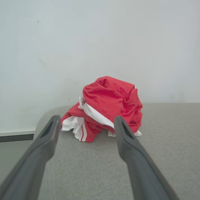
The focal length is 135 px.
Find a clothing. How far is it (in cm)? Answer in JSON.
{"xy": [109, 105], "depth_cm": 26.2}
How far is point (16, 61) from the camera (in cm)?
56.0
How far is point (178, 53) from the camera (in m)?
0.78
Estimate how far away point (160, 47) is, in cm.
72.7
